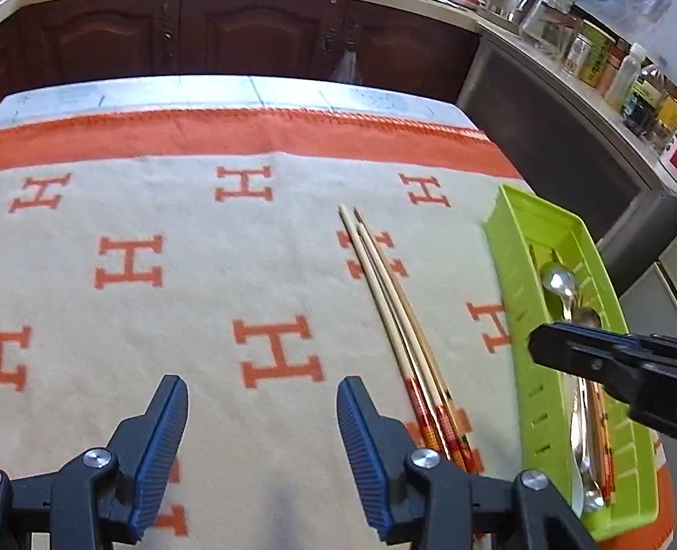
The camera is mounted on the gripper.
### I want to know how far the cloth at (124,362) is from the camera. Report lengths in m. Digits only.
0.186

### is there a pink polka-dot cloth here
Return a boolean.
False

### Find the tray and give the pixel.
(527,381)

### What's the z-distance of the chopsticks at (390,314) from the camera, in m? Digits only.
0.254

